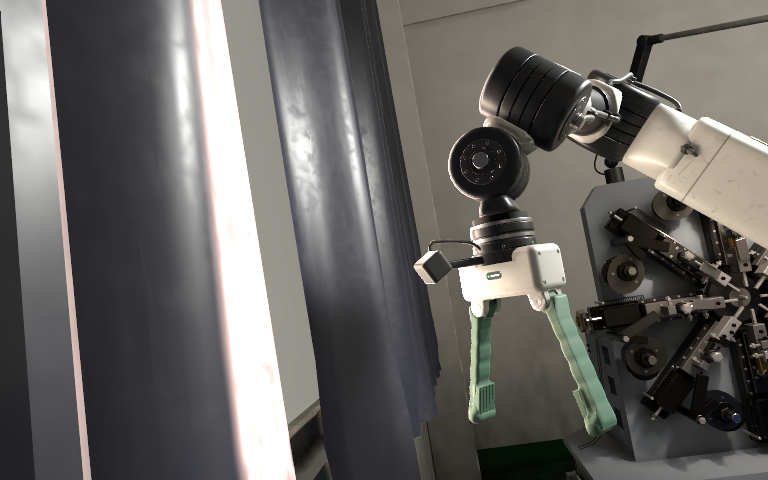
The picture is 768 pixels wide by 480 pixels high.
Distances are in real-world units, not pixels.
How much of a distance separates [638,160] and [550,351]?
3.586 m

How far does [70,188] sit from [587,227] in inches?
65.51

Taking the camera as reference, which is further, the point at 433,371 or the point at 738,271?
the point at 433,371

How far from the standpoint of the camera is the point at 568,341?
1.593 feet

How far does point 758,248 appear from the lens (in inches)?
63.22

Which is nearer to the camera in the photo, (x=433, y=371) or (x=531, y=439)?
(x=433, y=371)

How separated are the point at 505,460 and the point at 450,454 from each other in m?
0.688

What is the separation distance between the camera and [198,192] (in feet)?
1.097

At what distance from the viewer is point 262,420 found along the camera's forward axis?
40.1 centimetres

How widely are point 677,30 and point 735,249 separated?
3324 mm

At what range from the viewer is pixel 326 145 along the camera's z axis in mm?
919

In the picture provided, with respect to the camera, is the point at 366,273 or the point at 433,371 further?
the point at 433,371

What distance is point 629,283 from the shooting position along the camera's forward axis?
1612 millimetres

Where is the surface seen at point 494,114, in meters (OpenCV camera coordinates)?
(0.110, -0.125, 0.539)

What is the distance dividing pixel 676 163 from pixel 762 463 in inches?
49.77

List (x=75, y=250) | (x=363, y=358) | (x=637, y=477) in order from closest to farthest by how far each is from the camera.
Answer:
(x=75, y=250), (x=363, y=358), (x=637, y=477)

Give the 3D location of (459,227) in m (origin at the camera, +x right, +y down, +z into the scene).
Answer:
(0.591, -0.098, 4.231)

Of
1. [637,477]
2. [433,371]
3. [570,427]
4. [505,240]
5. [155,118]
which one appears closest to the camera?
[155,118]

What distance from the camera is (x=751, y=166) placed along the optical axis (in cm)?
65.4

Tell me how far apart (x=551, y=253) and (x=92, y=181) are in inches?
15.18

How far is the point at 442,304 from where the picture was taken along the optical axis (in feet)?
12.050

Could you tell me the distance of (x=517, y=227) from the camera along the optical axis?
0.519m

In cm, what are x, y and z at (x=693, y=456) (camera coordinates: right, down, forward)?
(93.1, 65.1, 162.5)
